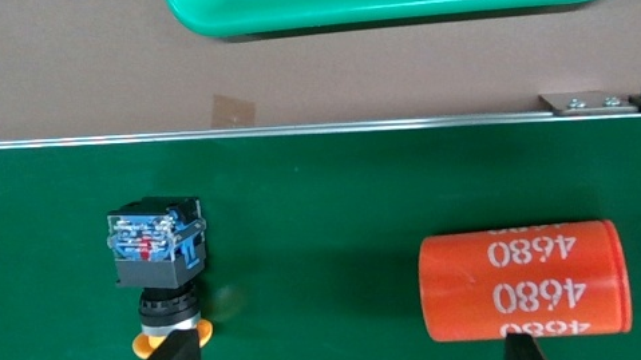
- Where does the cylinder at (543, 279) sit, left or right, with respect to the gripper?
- right
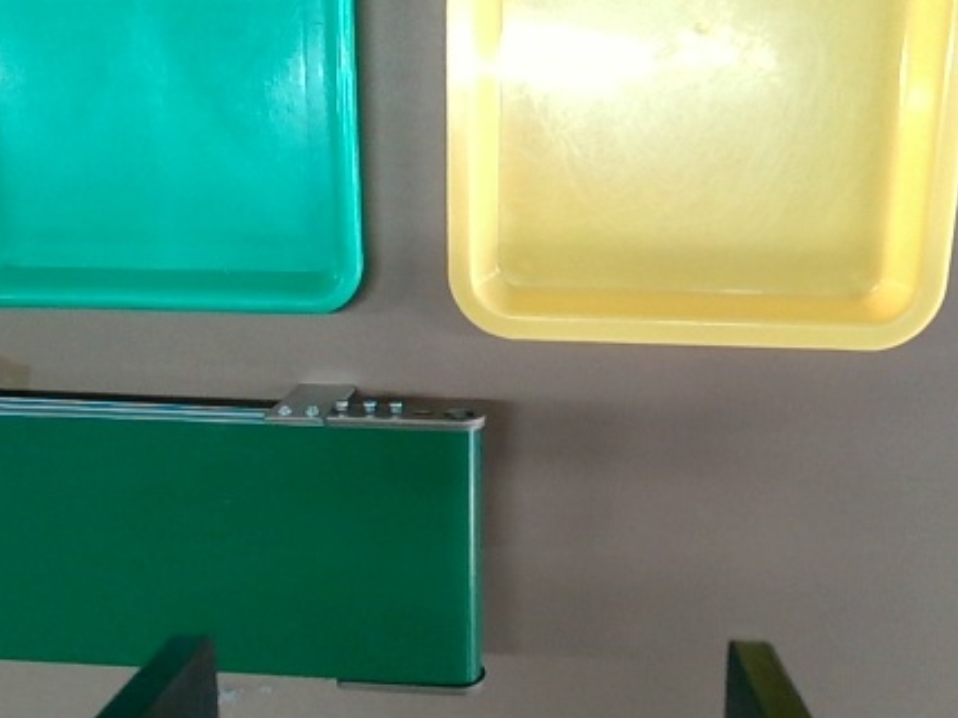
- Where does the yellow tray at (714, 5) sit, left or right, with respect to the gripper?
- right
